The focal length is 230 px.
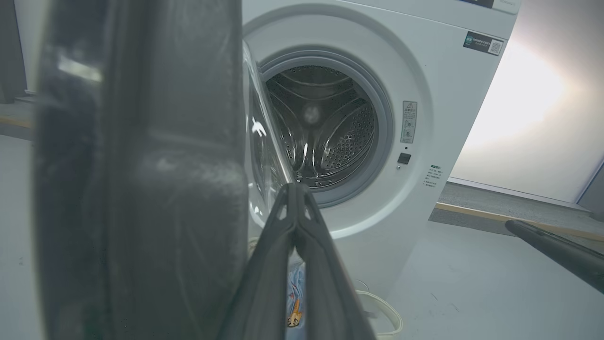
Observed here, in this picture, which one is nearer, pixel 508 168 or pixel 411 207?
pixel 411 207

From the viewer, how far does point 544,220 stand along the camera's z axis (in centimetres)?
104.4

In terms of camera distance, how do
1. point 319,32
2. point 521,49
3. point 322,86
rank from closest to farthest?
point 319,32 < point 322,86 < point 521,49

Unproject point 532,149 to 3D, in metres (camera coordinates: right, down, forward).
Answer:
(1.158, -0.072, 1.111)

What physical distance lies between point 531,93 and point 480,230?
2.290ft

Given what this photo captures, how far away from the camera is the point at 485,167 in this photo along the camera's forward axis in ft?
3.94

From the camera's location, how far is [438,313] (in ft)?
2.16

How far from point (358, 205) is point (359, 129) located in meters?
0.30

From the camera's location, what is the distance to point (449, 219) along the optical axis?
3.703 feet

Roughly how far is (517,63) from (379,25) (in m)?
1.14

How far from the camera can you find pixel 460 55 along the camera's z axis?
36.7 centimetres

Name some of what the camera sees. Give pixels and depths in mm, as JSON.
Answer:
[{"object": "drum", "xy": [330, 132], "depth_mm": 726}]

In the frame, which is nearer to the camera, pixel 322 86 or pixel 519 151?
pixel 322 86

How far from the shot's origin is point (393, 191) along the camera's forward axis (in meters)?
0.48

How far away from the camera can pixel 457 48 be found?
36.4 centimetres

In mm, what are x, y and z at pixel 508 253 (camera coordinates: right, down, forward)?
(910, 389, 975)

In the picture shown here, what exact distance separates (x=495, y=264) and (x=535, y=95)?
2.658 ft

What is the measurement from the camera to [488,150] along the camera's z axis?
1.18 meters
